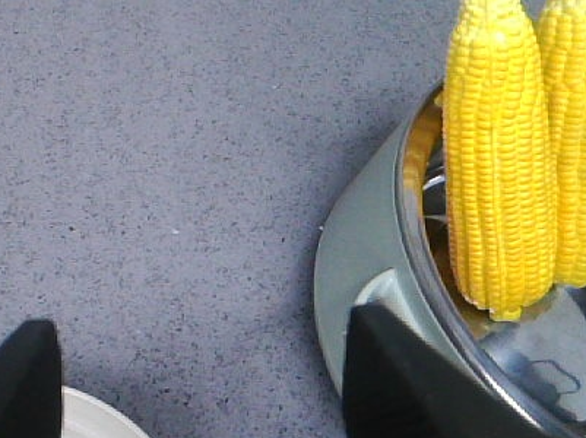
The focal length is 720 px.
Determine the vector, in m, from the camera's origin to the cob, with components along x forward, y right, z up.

[0.353, 0.181, 0.073]

